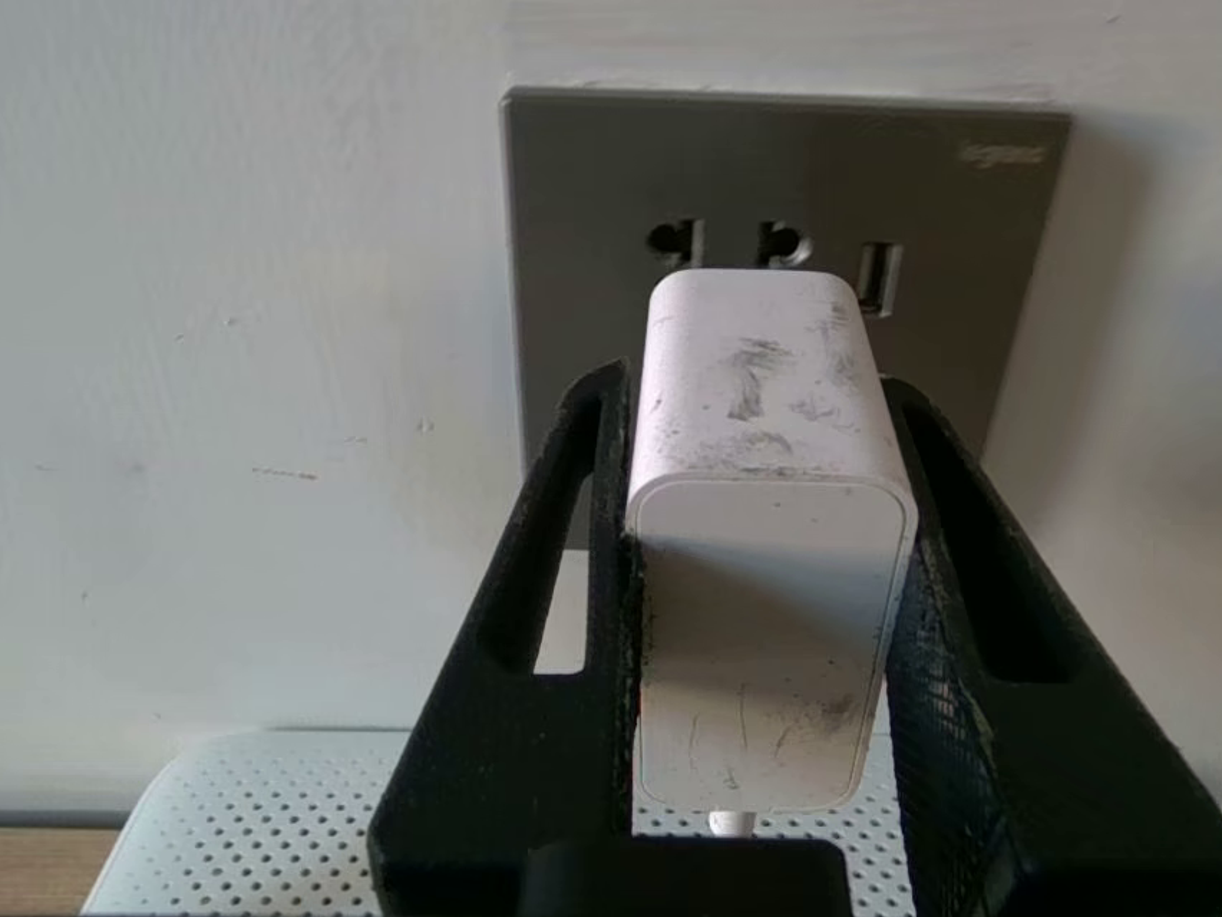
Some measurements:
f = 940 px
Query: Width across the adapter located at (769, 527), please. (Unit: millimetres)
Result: Close to 28 millimetres.
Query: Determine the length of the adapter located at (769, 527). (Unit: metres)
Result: Probably 0.069 metres.
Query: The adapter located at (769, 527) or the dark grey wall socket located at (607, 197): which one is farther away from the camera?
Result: The dark grey wall socket is deeper.
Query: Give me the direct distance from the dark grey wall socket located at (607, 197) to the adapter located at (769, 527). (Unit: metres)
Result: That's roughly 0.076 metres.
